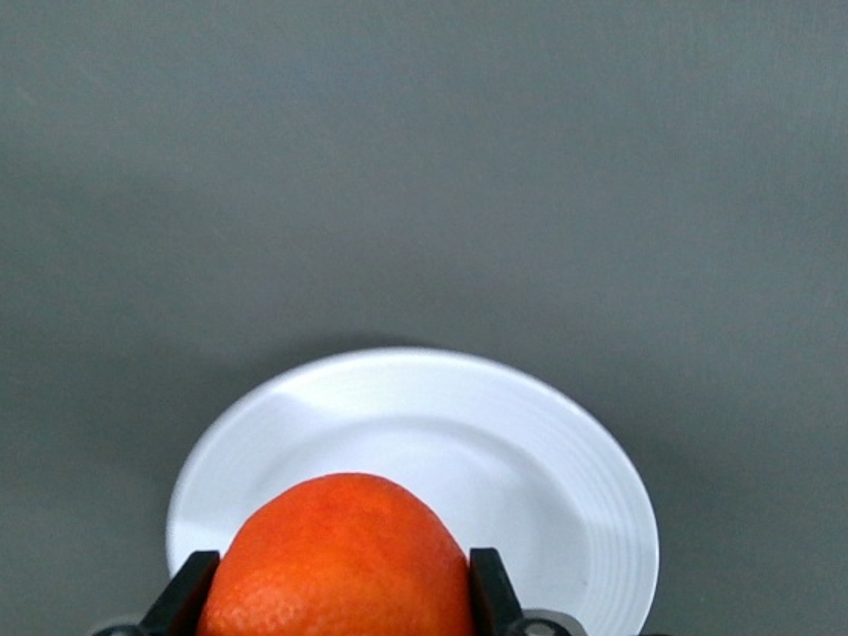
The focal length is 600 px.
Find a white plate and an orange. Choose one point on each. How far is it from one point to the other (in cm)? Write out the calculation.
White plate: at (521, 472), depth ~ 26.6 cm
Orange: at (337, 621), depth ~ 12.1 cm
Gap across the image ~ 7.1 cm
Depth gap = 26.6 - 12.1 = 14.5 cm
Total distance = sqrt(gap across the image**2 + depth gap**2) = sqrt(7.1**2 + 14.5**2) = 16.1 cm
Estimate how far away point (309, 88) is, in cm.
22.9
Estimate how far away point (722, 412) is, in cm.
26.7
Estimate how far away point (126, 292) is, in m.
0.265
